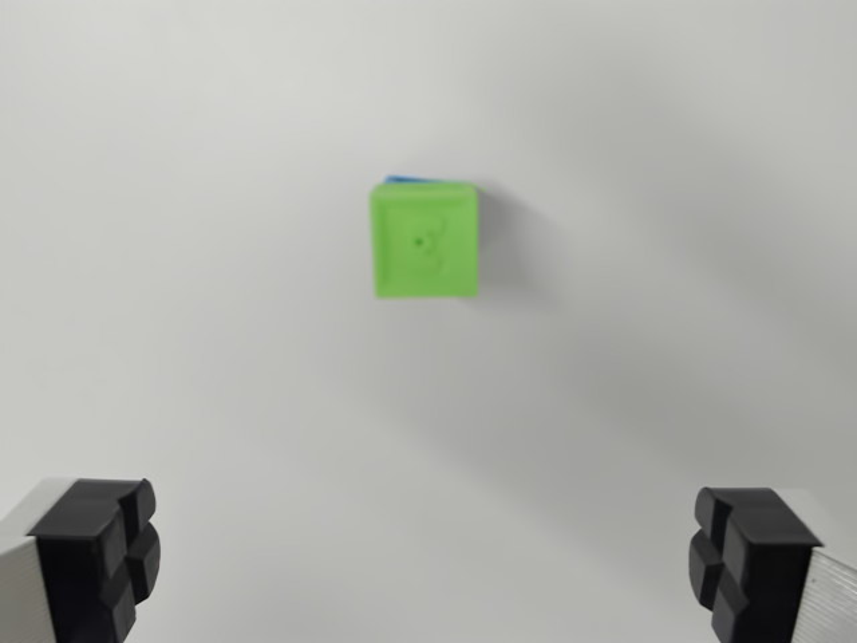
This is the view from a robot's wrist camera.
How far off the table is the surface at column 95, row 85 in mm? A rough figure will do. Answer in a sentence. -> Relative to the table, the height of the surface at column 95, row 85 is 0 millimetres.
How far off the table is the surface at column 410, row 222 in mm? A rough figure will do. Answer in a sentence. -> Measured up from the table, the surface at column 410, row 222 is at 101 millimetres.
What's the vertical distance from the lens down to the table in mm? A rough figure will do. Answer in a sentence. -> The lens's height over the table is 447 millimetres.
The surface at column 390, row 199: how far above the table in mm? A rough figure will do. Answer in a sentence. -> Measured up from the table, the surface at column 390, row 199 is at 103 millimetres.
